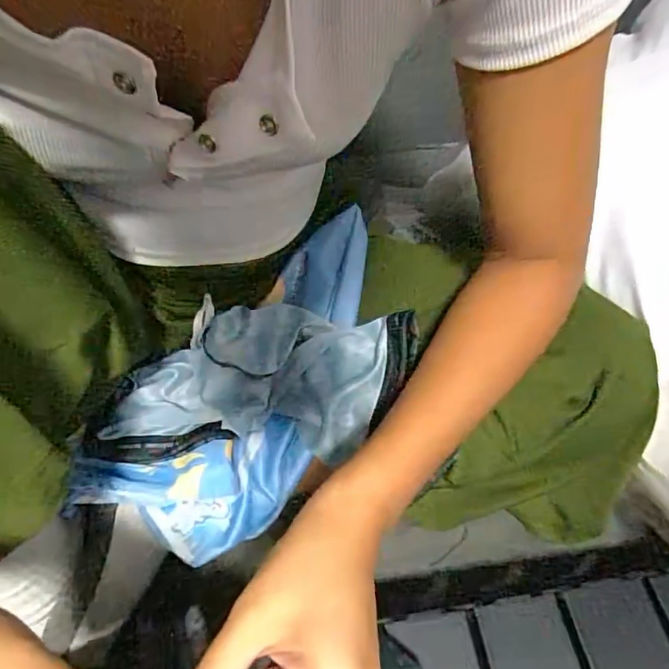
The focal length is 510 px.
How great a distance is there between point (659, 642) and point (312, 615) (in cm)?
24.0

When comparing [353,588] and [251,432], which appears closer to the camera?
[353,588]

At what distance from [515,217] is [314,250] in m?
0.183

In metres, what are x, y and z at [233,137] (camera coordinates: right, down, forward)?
(-0.045, -0.087, 0.226)

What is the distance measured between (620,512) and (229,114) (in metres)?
0.361

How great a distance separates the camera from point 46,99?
0.722 ft

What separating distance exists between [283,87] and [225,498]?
308 mm

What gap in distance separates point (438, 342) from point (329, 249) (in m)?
0.165

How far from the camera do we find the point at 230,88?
21.7 centimetres

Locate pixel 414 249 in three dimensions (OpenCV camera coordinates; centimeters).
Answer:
(8.9, -9.5, 56.7)

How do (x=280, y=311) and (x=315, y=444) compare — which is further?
(x=280, y=311)

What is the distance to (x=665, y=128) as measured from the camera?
1.725 feet

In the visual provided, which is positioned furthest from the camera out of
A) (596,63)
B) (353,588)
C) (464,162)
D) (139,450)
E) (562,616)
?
(464,162)

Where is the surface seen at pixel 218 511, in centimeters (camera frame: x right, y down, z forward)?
(-9.1, 13.8, 39.8)

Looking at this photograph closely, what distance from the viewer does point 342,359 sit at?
0.385 meters

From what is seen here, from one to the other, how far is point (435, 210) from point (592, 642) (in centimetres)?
40.2

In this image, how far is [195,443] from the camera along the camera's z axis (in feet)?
1.312

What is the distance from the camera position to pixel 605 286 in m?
0.397

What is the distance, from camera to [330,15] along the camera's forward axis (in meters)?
0.207

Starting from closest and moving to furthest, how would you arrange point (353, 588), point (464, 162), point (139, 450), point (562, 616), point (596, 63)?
point (353, 588) < point (596, 63) < point (562, 616) < point (139, 450) < point (464, 162)

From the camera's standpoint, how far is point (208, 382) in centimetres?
43.2

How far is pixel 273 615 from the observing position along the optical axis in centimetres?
20.8

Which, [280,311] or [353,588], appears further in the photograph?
[280,311]
